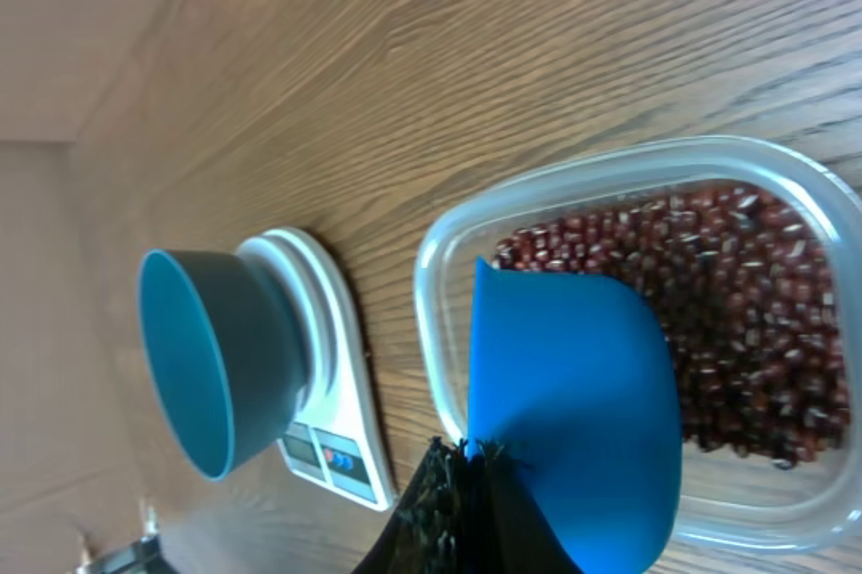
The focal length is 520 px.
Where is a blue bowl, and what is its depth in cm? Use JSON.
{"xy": [221, 334], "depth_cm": 30.8}
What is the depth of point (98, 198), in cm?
84.1
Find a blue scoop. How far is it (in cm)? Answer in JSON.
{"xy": [572, 372], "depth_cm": 11.4}
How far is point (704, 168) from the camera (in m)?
0.136
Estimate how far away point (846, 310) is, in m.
0.119
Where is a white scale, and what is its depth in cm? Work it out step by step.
Position in the image: (331, 445)
Edge pixels: (284, 228), (343, 496)
Span in pixels = √((343 − 284)² + (496 − 228)²) = 274 px
Actual span ≈ 22.0 cm
Distance = focal length × actual span ÷ span in pixels = 520 × 22.0 ÷ 274 = 41.8 cm
